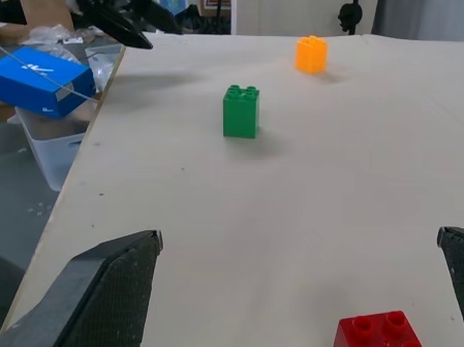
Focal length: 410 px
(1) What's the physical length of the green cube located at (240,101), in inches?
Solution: It's 1.7 in long.
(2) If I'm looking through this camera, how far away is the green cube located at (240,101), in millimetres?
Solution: I'd say 370 mm.
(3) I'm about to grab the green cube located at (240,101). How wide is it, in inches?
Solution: About 1.2 in across.
